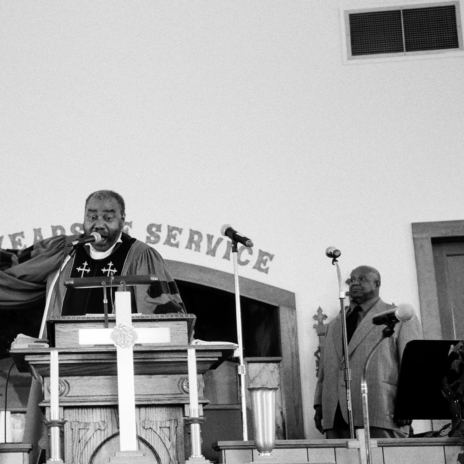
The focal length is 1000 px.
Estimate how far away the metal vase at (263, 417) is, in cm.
382.4
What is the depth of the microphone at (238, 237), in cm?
427.3
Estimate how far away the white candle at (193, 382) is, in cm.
379.7
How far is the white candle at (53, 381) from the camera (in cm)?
379.1
